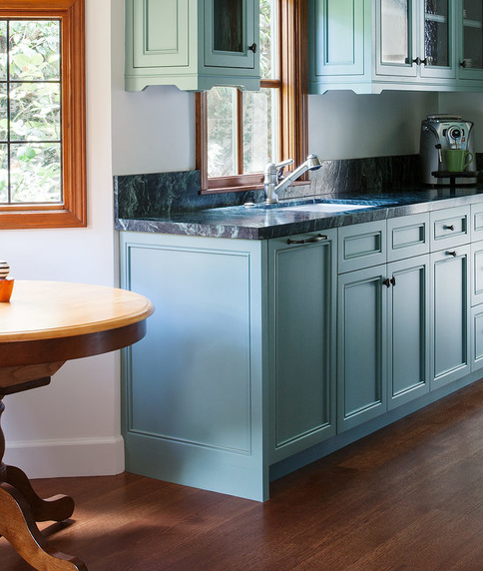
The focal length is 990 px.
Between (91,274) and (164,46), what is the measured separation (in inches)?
36.9

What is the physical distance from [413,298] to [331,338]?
74 cm

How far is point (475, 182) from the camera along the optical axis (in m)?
5.78

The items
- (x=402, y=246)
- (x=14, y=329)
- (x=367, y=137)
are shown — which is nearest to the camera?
(x=14, y=329)

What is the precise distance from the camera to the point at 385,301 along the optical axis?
4357 mm

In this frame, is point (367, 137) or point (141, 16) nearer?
point (141, 16)

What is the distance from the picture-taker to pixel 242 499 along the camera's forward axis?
372 centimetres

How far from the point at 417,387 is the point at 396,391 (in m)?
0.21

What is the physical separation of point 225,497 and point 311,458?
0.51 m

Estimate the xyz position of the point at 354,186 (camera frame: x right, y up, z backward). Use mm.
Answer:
(637, 558, -5502)

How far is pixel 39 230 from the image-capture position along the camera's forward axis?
3.87 m

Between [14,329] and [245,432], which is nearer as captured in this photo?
[14,329]

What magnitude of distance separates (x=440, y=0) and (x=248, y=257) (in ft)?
8.40

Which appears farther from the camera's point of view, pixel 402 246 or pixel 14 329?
pixel 402 246

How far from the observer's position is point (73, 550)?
10.8 feet

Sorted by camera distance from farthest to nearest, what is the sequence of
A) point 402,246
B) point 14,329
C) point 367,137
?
point 367,137 > point 402,246 > point 14,329

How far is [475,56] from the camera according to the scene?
5790 mm

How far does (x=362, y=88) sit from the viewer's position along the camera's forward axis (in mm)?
4886

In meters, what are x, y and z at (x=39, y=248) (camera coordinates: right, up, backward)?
(-0.79, 0.15, -3.88)

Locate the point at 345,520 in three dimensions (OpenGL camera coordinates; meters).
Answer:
(0.37, -0.82, -3.51)

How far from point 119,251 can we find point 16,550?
4.03 feet

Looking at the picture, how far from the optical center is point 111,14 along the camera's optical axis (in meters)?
3.77

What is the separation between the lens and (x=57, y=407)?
13.0ft
